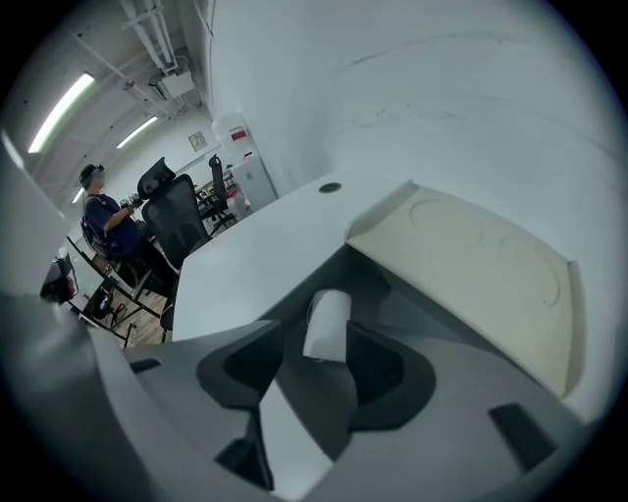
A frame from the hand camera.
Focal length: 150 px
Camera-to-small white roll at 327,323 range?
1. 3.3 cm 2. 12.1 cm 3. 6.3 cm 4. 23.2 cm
2

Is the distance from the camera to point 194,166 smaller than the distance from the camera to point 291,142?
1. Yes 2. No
2

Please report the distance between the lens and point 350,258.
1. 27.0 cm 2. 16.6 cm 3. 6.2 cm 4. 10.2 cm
2

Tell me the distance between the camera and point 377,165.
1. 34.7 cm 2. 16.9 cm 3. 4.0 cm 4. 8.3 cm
1

